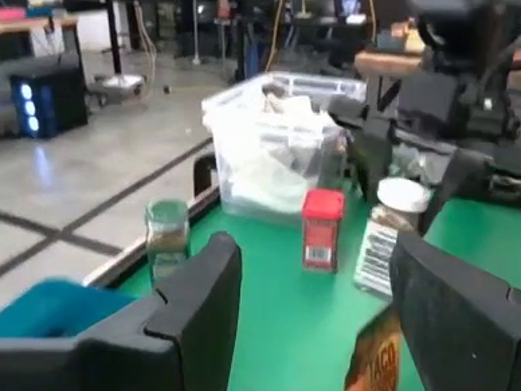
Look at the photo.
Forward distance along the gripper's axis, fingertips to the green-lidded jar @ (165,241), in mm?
About 305 mm.
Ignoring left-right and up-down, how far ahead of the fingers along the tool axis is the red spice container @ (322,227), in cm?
About 37.8 cm.
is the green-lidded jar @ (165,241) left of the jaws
Yes.
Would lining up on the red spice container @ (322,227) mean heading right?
Yes.
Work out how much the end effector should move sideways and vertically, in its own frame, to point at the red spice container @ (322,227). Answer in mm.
Right: 47 mm, down: 178 mm.
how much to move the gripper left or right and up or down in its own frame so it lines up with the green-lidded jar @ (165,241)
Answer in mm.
Left: 124 mm, down: 158 mm.
